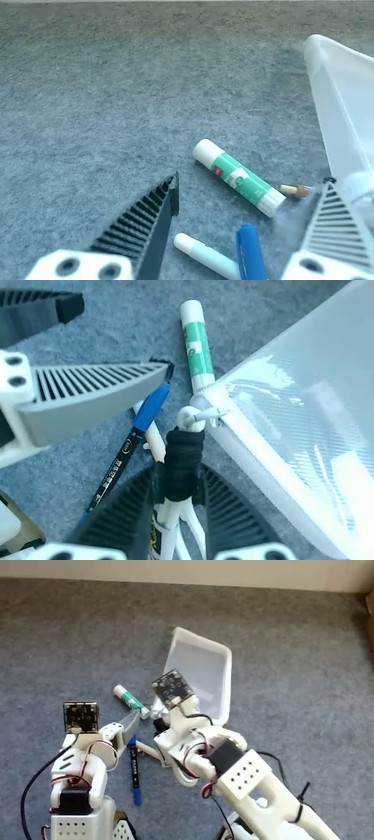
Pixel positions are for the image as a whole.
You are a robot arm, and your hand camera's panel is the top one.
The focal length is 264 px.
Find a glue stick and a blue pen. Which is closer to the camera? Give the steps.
Glue stick: at (236, 177), depth ≈ 20.7 cm
Blue pen: at (251, 256), depth ≈ 16.6 cm
Depths: 16.6 < 20.7
Closer to the camera: blue pen
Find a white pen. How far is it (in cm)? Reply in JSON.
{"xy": [201, 256], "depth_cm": 18.1}
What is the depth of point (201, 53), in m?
0.332
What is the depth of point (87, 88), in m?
0.304
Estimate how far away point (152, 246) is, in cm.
8.4
